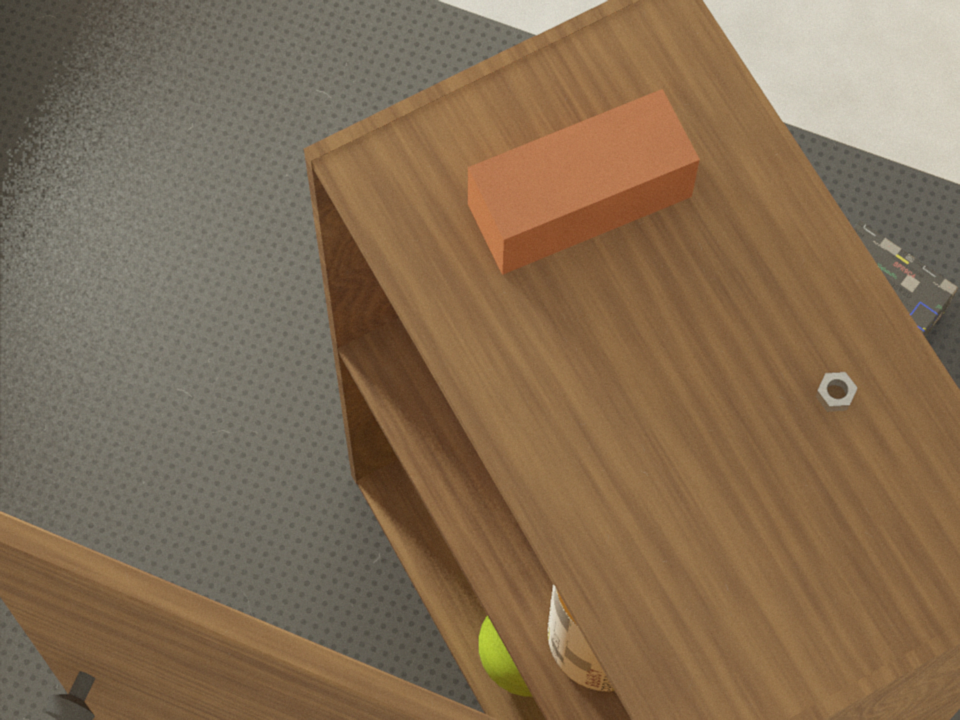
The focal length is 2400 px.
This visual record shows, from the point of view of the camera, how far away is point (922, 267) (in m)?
1.669

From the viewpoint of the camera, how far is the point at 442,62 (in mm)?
1766

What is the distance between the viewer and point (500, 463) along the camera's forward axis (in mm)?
1113

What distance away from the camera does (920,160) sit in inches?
98.05

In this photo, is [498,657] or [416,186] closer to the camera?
[416,186]

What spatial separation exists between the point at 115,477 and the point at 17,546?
0.556m

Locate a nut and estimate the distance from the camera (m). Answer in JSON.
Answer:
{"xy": [840, 382], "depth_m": 1.123}

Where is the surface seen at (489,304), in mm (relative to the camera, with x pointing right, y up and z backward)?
(5, 26, -1141)

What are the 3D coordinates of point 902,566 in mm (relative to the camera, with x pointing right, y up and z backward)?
(193, -94, -1097)

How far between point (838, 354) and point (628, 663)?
18.1 centimetres

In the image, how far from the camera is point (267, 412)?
166.9cm

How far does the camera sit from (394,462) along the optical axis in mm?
1649

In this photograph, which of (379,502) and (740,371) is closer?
(740,371)

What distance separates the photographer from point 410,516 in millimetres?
1635

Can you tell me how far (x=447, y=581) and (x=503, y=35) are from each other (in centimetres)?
42.0

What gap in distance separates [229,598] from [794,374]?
606 mm

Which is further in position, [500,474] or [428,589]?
[428,589]

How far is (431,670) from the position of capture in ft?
5.268
